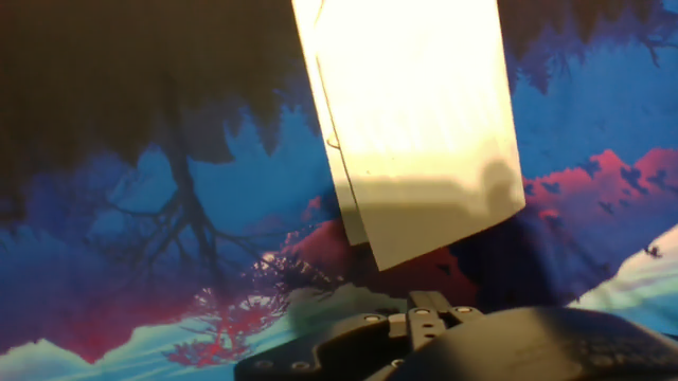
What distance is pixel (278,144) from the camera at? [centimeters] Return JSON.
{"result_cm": 38}

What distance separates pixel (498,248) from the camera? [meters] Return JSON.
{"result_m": 0.40}

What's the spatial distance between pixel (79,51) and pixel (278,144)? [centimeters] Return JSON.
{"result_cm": 16}

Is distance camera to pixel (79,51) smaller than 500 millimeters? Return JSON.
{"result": true}

